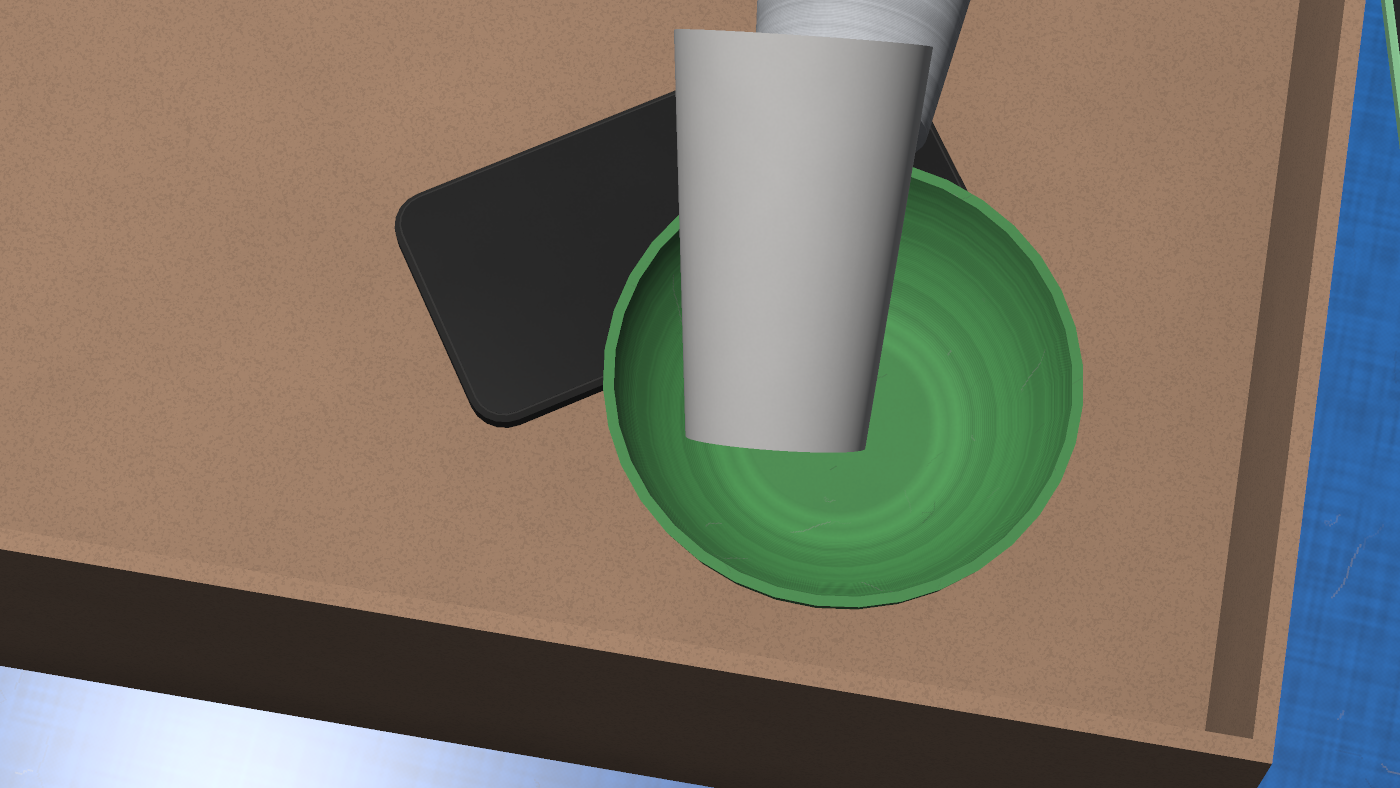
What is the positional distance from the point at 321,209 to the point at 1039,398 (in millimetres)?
219

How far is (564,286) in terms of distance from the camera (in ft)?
3.44

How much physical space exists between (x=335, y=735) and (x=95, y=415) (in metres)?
0.12

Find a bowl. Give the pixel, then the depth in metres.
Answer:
(931, 436), 1.033 metres

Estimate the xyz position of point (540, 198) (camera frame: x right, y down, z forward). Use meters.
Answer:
(-0.046, -0.057, 1.056)

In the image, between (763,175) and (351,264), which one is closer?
(763,175)

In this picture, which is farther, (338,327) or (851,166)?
(338,327)

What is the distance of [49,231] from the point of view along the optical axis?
1.06 metres

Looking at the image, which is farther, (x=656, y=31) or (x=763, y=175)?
(x=656, y=31)

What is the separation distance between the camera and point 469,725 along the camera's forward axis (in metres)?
0.99

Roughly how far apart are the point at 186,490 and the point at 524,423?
3.86 inches

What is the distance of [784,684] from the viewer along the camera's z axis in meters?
0.90

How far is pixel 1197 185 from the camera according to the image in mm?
1068

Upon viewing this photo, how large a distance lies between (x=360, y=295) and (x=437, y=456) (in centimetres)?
5.5

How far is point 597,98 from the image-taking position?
3.532ft

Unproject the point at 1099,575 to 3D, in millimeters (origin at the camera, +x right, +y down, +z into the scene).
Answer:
(113, 51, 1026)

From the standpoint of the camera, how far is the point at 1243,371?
1.05 metres

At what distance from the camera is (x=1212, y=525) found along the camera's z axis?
1.03 m
